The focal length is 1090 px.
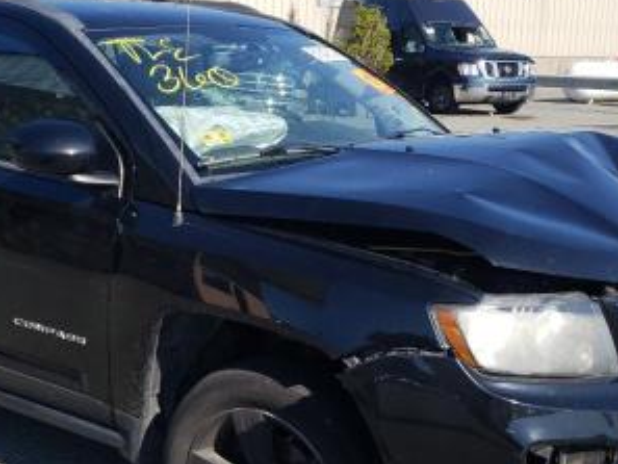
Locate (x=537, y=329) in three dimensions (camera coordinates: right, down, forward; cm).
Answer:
(59, 26, 285)

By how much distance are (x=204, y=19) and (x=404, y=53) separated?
20.1 metres

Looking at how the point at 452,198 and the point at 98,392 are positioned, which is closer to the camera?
the point at 452,198

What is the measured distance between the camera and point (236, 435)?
3247 millimetres

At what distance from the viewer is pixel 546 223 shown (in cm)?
299

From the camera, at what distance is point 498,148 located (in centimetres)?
362

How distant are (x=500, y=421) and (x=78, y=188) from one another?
1.63 meters

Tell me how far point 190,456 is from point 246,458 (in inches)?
7.8

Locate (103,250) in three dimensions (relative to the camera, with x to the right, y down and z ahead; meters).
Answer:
(-0.67, 0.06, 3.48)

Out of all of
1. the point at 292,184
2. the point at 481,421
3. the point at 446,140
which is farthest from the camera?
the point at 446,140

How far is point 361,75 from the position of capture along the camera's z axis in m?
4.73

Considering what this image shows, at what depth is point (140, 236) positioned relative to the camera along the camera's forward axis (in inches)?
134

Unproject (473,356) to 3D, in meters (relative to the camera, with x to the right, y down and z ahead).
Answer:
(0.42, 0.32, 2.79)

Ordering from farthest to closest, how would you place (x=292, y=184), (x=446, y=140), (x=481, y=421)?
(x=446, y=140) → (x=292, y=184) → (x=481, y=421)

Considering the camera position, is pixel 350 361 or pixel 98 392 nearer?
pixel 350 361

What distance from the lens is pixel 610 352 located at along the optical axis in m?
2.91

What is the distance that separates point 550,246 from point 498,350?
307 mm

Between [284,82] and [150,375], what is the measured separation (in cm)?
134

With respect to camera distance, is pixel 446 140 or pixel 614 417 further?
pixel 446 140

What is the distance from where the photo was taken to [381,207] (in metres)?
2.96

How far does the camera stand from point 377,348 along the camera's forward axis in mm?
2869

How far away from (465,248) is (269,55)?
1726 mm

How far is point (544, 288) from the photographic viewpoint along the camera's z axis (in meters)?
2.92
